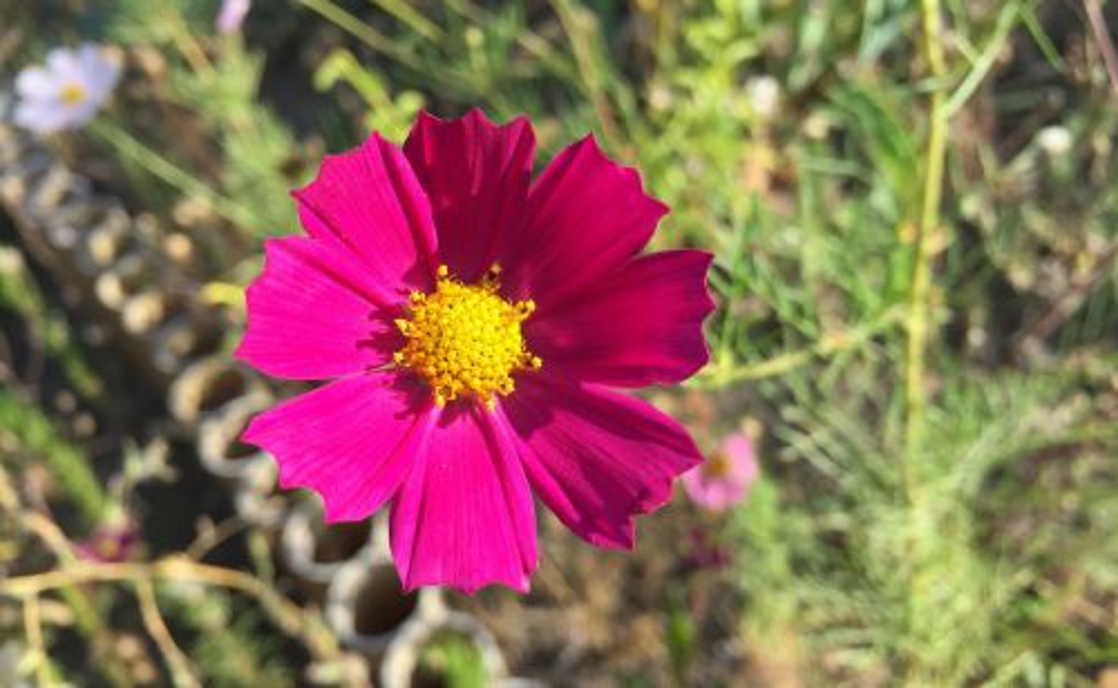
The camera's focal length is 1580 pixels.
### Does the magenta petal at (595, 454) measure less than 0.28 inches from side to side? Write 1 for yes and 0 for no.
0

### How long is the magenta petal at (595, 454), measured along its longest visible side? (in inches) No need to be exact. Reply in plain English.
It comes to about 1 inch.

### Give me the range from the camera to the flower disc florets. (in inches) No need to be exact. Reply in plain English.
It's 8 inches away.

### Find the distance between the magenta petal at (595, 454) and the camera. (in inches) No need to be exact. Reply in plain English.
The camera is 8 inches from the magenta petal at (595, 454).

